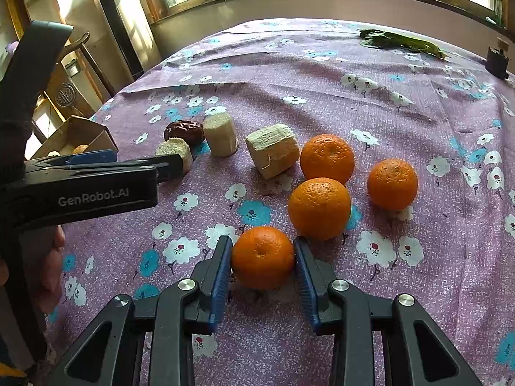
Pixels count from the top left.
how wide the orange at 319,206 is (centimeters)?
3.4 centimeters.
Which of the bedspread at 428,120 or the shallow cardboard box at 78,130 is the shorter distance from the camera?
The bedspread.
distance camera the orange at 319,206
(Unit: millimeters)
110 millimeters.
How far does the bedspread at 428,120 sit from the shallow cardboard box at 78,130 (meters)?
0.528 meters.
